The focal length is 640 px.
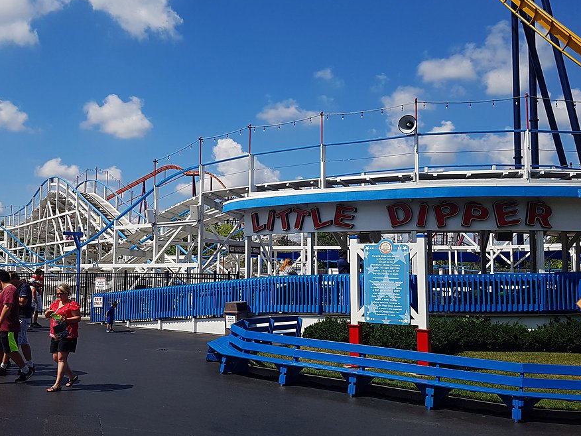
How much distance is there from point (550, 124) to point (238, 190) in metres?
14.5

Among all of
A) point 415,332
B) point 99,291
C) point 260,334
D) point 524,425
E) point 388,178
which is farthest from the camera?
point 99,291

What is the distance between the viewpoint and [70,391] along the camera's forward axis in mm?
9535

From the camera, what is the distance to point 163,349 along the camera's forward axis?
14.9 m

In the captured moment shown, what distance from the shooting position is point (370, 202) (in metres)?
16.7

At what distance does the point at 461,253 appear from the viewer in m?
40.0

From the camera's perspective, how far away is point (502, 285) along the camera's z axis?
50.7 ft

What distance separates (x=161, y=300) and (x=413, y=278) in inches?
342

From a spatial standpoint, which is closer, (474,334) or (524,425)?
(524,425)

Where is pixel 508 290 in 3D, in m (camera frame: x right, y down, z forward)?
(5.11, 1.71, 15.35)

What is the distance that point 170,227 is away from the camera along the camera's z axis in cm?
3309

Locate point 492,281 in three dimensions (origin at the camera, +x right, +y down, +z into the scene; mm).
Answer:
(4766, 1505, 15423)

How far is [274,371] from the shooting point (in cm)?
1162

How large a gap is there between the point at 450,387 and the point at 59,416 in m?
5.06

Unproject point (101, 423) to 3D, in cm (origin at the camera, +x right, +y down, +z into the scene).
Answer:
(-225, 244, 757)

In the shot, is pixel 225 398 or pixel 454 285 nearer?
pixel 225 398

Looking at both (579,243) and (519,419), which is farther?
(579,243)

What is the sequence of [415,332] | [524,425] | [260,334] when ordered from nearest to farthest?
[524,425]
[260,334]
[415,332]

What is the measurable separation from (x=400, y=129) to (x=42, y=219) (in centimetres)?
3053

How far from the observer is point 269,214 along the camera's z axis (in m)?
18.3

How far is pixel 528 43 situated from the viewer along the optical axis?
1076 inches

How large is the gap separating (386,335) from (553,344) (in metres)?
3.60

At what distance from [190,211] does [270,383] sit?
16768mm
